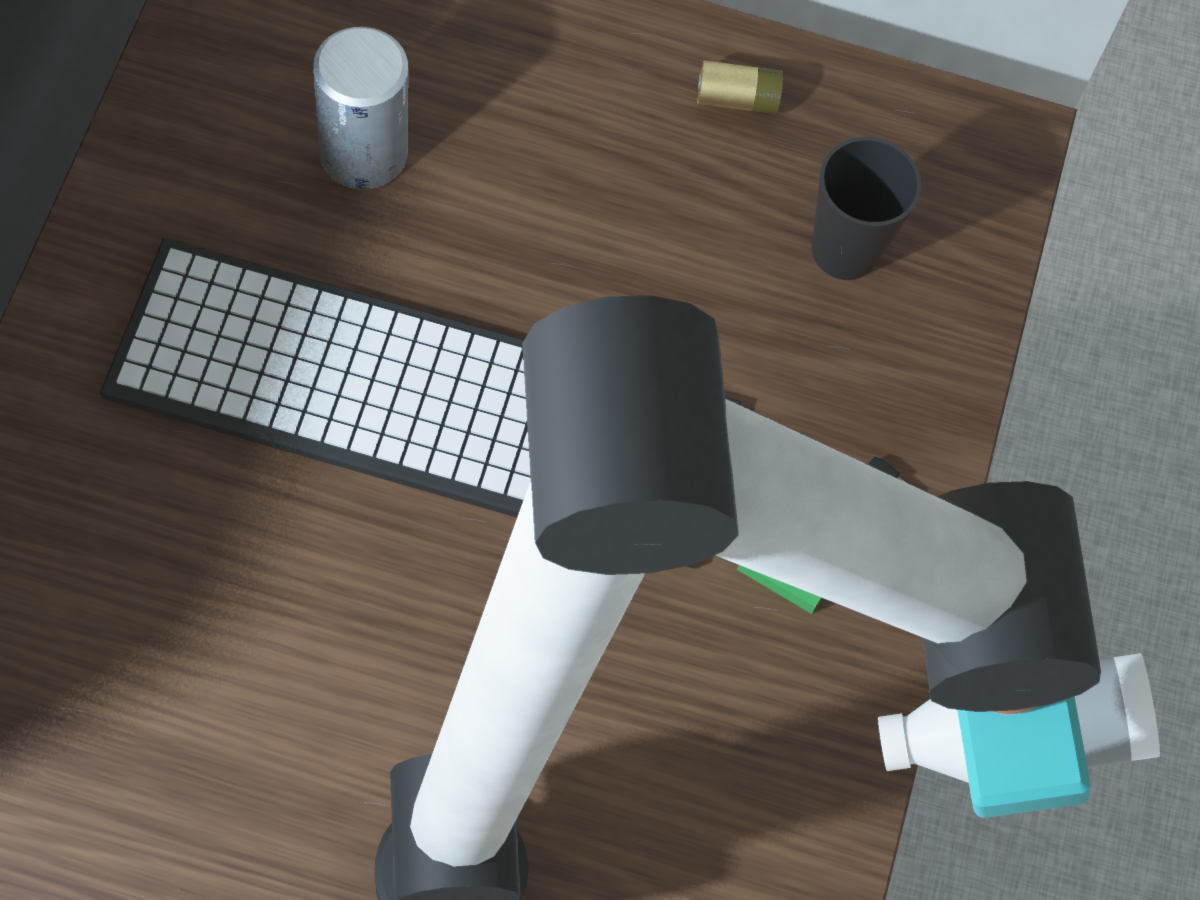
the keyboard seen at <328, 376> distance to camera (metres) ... 1.62
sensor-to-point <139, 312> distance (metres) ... 1.64
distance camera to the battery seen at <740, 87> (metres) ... 1.73
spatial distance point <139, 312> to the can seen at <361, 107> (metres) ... 0.22
